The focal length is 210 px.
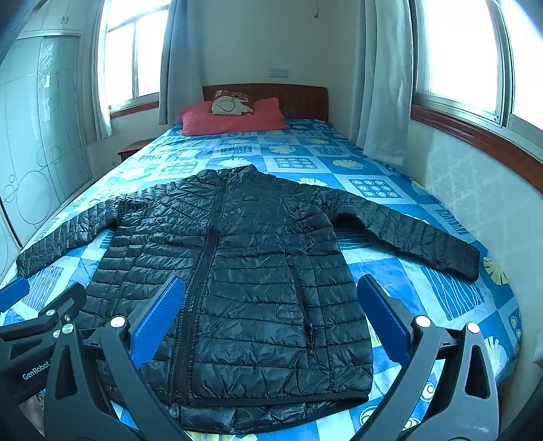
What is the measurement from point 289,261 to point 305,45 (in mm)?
2073

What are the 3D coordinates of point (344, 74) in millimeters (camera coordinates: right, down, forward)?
(588, -1167, 1312)

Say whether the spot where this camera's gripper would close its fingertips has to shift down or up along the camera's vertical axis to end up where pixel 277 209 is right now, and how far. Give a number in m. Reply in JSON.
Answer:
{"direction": "up", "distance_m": 0.064}

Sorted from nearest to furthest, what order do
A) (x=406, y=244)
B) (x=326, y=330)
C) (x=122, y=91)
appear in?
(x=326, y=330) → (x=406, y=244) → (x=122, y=91)

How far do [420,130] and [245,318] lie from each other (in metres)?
0.922

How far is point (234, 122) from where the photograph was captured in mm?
1434

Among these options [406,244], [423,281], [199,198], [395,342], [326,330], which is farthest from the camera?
[199,198]

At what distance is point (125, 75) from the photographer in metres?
1.481

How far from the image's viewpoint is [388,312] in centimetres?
7.4

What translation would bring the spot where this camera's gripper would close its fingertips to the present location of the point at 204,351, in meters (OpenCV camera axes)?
(-0.086, 0.130, 0.088)

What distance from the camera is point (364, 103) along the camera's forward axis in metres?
0.844

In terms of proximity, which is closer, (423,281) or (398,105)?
(423,281)

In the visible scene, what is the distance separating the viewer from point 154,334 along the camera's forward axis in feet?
0.237

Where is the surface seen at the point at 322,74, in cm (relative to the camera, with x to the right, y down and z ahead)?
(49.2, -141.5, 163.0)

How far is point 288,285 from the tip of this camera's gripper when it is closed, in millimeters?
222

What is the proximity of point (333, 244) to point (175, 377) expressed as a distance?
1.199 ft

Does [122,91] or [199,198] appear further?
[122,91]

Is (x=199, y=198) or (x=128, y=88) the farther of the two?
(x=128, y=88)

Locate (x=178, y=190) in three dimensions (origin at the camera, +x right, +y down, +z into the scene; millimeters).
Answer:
(-290, -93, 602)

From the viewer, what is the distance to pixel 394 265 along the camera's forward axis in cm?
38.2

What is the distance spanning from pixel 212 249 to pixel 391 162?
0.767 meters

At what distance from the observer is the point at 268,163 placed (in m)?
0.837

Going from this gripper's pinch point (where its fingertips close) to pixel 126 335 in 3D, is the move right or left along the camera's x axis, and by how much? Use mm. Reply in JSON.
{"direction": "left", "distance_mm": 57}

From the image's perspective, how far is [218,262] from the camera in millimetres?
377

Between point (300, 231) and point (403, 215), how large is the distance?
12.30 inches

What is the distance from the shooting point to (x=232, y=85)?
161.4cm

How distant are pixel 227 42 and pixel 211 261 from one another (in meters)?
2.039
